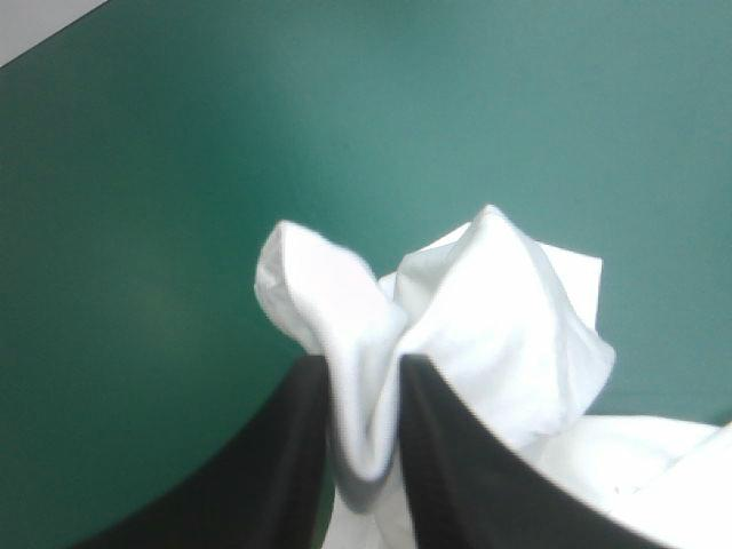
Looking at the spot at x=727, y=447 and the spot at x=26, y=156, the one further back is the spot at x=26, y=156.
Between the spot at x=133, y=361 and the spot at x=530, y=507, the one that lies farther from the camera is the spot at x=133, y=361.
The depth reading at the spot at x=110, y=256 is 32.1 cm.
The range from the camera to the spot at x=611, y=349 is 24.5 cm.
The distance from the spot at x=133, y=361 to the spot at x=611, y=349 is 23.5 cm.
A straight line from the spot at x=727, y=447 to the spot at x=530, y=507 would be 19.6 cm long.
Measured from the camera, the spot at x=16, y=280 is 33.2 cm away.
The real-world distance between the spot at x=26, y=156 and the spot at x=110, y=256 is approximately 9.7 cm.
